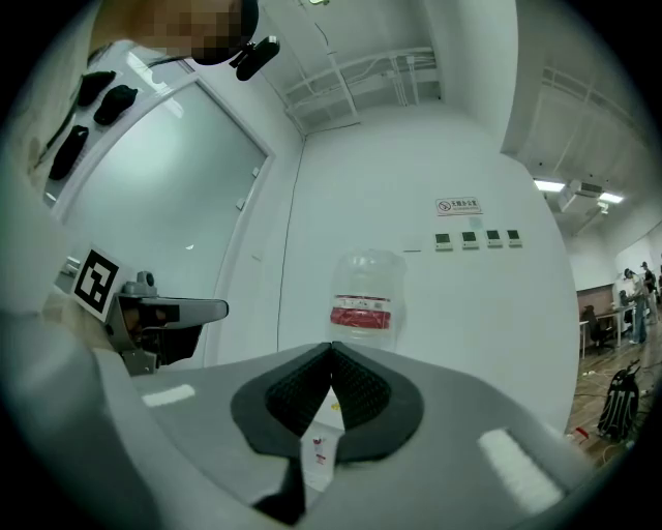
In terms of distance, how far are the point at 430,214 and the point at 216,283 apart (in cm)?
130.5

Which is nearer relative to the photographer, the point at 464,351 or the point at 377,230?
the point at 464,351

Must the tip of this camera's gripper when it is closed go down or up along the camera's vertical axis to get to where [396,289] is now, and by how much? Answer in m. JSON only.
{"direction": "down", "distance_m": 0.042}

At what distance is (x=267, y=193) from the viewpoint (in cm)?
118.8

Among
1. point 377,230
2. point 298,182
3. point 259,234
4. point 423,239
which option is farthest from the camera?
point 298,182

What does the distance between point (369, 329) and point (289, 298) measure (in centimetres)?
58.4

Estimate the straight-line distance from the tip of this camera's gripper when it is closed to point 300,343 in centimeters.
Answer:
79.2

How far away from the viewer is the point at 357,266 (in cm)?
53.6

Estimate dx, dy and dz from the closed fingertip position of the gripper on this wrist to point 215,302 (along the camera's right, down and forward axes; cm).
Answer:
(-13.8, -0.2, 6.2)

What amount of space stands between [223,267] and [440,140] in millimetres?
1821

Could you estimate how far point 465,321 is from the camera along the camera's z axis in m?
0.522

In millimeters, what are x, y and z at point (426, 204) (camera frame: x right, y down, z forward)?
(545, -331, 773)

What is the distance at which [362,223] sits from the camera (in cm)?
89.7

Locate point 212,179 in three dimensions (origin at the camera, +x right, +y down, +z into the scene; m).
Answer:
(-0.790, -0.558, 0.825)

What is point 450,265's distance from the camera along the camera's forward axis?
0.628 meters

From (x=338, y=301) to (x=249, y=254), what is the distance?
2.622 feet

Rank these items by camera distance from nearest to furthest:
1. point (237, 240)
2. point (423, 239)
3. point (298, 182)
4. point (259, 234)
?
point (423, 239), point (237, 240), point (259, 234), point (298, 182)

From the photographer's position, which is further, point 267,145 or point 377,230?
point 267,145

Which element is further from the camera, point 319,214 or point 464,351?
point 319,214

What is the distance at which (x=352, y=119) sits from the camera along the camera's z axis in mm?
1472

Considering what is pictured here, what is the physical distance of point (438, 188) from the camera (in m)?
0.771

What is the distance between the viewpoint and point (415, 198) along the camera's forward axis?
0.813m

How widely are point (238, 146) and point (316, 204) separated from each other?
0.816 m

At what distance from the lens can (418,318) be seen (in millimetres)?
616

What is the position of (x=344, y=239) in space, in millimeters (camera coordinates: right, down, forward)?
(85, -136, 903)

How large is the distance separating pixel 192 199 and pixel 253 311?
827 millimetres

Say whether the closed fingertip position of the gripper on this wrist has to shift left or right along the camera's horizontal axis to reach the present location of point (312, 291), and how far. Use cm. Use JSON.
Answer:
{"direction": "left", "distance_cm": 9.2}
